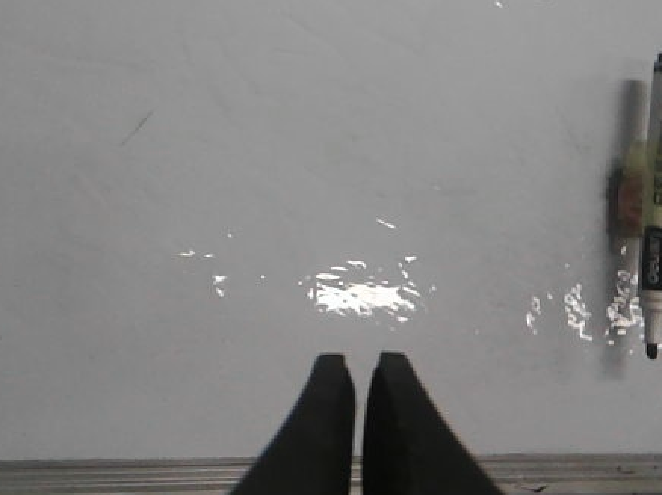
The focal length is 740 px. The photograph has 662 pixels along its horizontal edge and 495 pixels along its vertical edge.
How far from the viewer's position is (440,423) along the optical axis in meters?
0.09

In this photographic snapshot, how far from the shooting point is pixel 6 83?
0.27 metres

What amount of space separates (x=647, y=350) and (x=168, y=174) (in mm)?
208

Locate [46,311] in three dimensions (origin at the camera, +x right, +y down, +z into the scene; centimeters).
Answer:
(-10.0, 2.2, 27.1)

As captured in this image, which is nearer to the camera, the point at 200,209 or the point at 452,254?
the point at 200,209

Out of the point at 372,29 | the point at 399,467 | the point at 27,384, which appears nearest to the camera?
the point at 399,467

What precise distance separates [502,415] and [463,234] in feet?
0.25

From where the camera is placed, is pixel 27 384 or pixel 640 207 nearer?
pixel 27 384

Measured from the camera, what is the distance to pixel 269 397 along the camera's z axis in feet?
0.96

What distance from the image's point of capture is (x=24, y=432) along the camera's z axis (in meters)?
0.27

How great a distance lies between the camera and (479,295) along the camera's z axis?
1.021 feet

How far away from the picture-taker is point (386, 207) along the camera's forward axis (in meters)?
0.30

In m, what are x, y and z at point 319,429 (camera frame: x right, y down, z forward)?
(-0.001, 0.021, 0.090)

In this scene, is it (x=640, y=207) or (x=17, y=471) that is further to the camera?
(x=640, y=207)

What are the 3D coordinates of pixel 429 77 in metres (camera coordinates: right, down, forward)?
(0.041, -0.071, 0.304)

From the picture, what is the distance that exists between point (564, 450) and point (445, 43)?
0.18 metres

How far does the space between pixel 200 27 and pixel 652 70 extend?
20.0 cm

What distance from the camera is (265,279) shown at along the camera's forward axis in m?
0.29

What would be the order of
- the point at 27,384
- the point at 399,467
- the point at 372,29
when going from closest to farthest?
1. the point at 399,467
2. the point at 27,384
3. the point at 372,29

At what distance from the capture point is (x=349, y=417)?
0.315ft

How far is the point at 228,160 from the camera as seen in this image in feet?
0.94

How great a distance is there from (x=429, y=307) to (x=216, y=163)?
104mm

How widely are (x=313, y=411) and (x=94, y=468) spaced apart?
0.21 m
